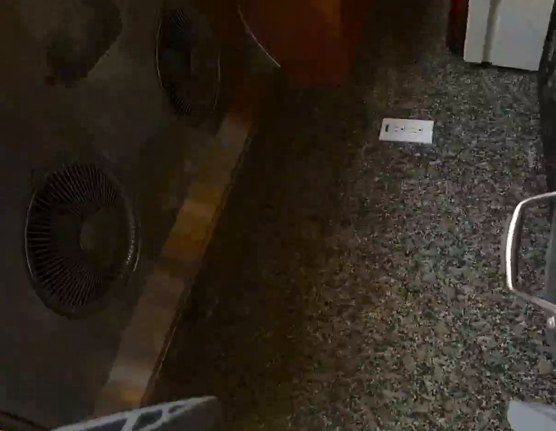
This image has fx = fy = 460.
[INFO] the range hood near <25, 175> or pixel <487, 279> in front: The range hood near <25, 175>
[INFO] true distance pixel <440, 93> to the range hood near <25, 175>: 33 inches
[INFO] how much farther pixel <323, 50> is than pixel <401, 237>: 10 inches
